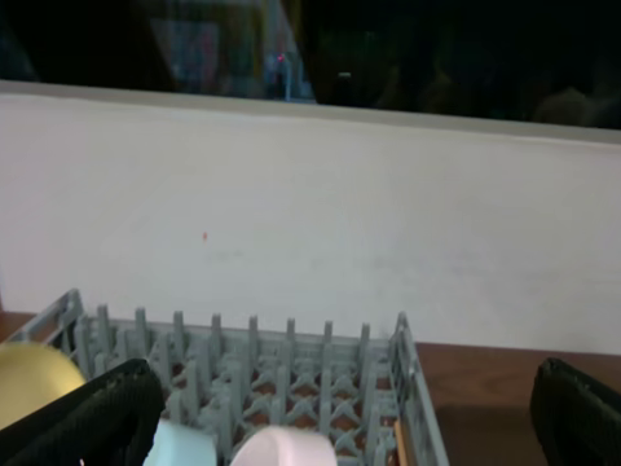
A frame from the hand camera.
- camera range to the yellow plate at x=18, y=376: 14.0 inches
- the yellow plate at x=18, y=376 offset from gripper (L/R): left by 10.8 inches
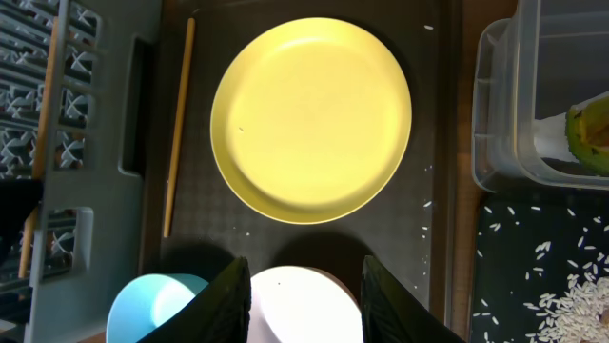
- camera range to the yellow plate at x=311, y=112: 11.4 inches
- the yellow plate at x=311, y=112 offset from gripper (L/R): right by 0.3 inches
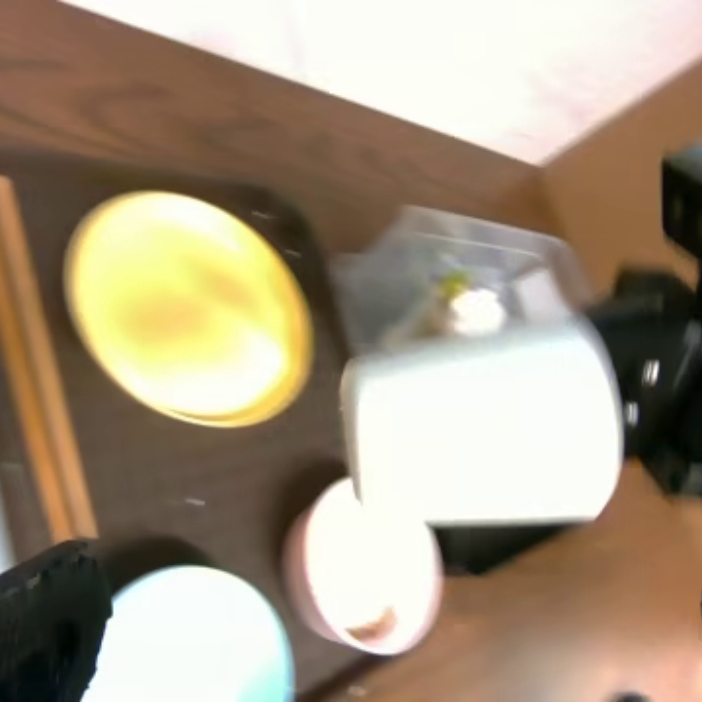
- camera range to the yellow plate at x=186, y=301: 18.5 inches
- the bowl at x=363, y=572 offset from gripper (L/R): left by 1.0 inches
